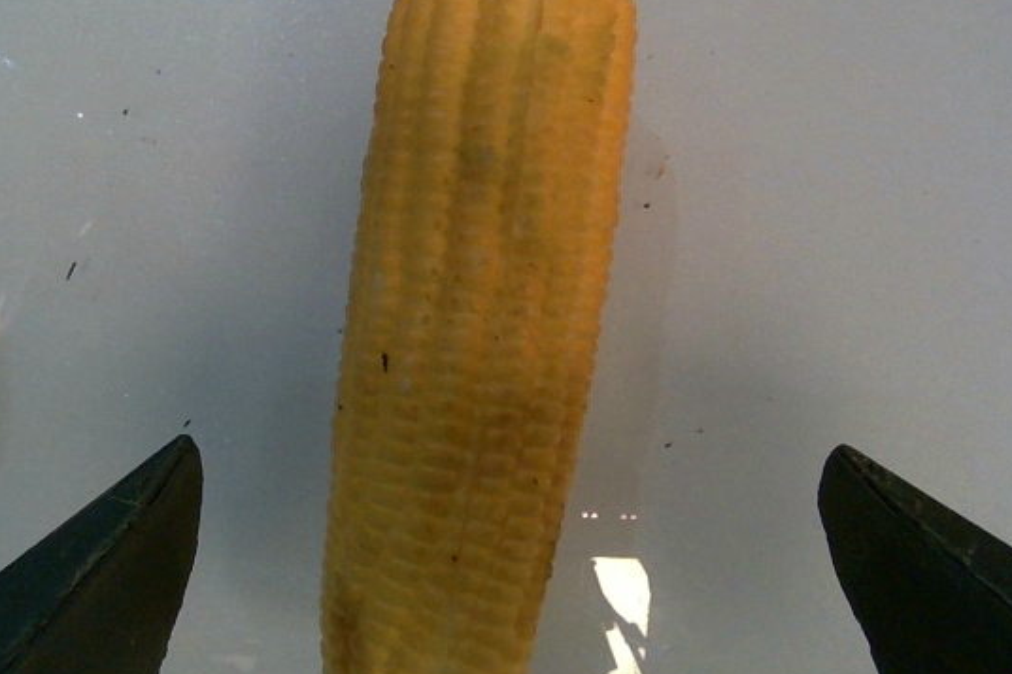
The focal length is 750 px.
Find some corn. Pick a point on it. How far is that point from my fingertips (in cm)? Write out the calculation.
Where the fingertips would meet: pixel (507, 468), depth ≈ 10.0 cm
Corn: pixel (505, 87), depth ≈ 12.8 cm
Forward = object depth - fingertip depth = 12.8 - 10.0 = 2.8 cm
Right of the fingertips ≈ 0.2 cm
Down from the fingertips ≈ -5.9 cm
Distance = √(forward² + right² + down²) = √(2.8² + 0.2² + (-5.9)²) = 6.5 cm
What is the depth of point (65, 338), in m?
0.18
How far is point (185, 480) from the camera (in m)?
0.10
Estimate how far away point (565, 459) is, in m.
0.13
